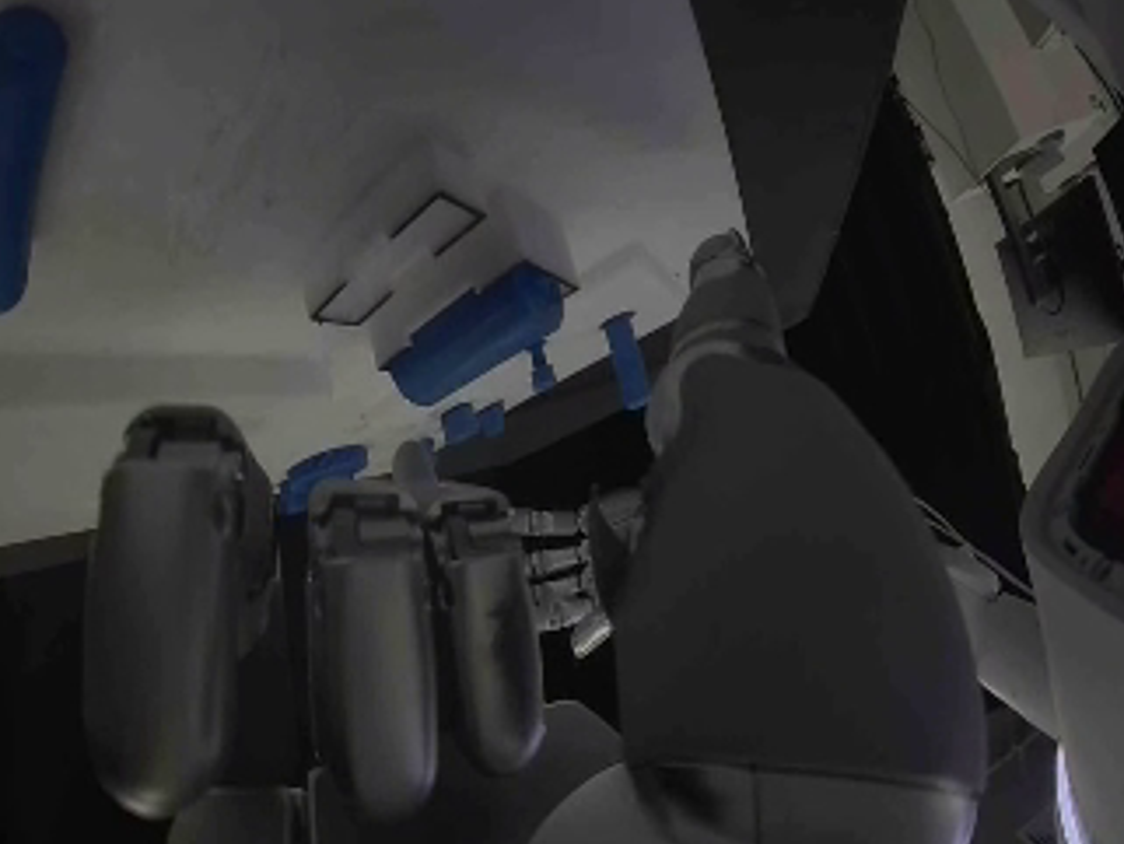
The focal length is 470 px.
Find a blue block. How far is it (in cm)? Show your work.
Location: (516, 313)
Endpoints: (397, 381), (560, 285)
Size in pixels = √((560 − 397)² + (381 − 285)²) = 189 px
Physical size ≈ 6.2 cm
Distance from the camera = focal length × physical size ÷ size in pixels = 470 × 6.2 ÷ 189 = 15.4 cm
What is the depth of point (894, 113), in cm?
99.2
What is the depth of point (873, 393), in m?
1.097
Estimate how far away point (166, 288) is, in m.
0.102
